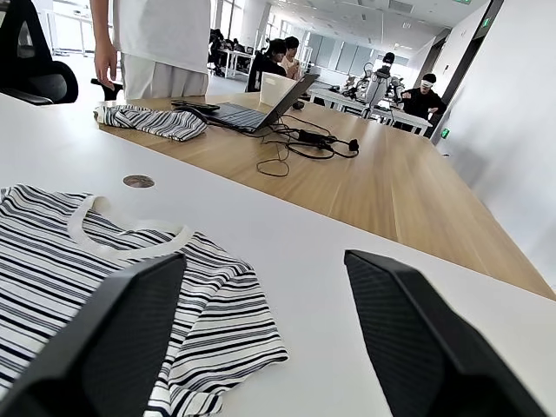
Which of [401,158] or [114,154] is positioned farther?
[401,158]

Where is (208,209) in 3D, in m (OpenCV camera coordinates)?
(-0.101, -0.026, 0.396)

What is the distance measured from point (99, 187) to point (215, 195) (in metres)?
0.163

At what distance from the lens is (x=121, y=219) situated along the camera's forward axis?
329 mm

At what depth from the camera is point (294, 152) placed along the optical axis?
73.9 centimetres

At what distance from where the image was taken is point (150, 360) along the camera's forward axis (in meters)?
0.076

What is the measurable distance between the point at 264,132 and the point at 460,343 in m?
0.844

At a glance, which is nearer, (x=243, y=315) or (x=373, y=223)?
(x=243, y=315)

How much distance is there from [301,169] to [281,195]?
0.160 m

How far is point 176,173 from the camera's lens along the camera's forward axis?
468mm

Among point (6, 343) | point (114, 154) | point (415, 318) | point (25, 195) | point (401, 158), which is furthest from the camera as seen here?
point (401, 158)

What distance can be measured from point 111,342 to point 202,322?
0.192 m

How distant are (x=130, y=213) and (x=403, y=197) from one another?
57.6cm

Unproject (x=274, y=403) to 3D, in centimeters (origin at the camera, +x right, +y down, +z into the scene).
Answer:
(-0.1, 13.7, 20.5)

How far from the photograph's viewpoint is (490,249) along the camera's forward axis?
516mm

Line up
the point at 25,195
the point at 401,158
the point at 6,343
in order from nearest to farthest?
the point at 6,343, the point at 25,195, the point at 401,158

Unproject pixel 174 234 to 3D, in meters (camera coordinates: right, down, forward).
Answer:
(-0.124, 0.009, 0.320)

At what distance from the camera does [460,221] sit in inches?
23.18

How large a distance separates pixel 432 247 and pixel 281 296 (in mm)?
331

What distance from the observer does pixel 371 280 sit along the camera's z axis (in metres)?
0.082

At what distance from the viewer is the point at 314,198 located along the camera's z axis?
1.751 feet

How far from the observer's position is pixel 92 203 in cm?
33.4

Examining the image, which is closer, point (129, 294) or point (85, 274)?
point (129, 294)
